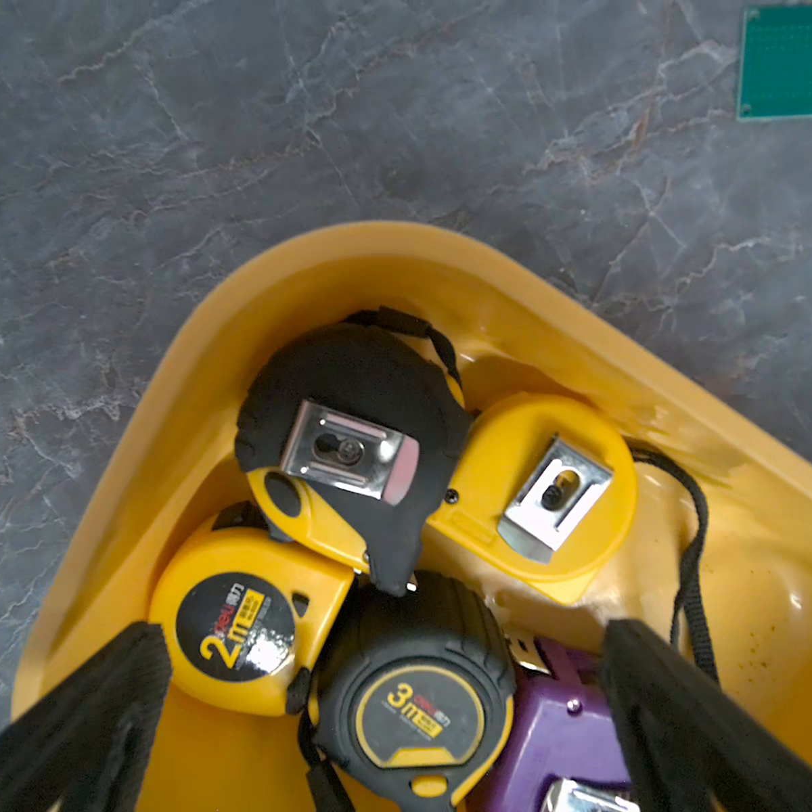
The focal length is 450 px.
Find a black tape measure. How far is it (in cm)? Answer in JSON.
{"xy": [409, 708], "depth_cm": 13.4}
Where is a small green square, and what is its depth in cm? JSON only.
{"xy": [792, 35], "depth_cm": 13.9}
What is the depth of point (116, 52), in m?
0.14
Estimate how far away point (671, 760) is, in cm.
7.6
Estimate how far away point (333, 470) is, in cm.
11.8
